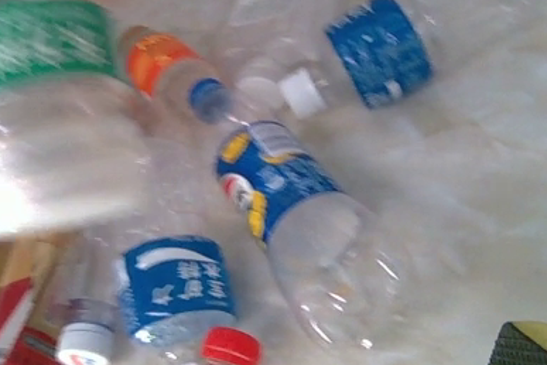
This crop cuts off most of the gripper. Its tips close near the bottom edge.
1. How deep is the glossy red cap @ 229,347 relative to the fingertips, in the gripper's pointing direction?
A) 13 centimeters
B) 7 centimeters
A)
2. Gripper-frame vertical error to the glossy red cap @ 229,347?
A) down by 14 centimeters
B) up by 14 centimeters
A)
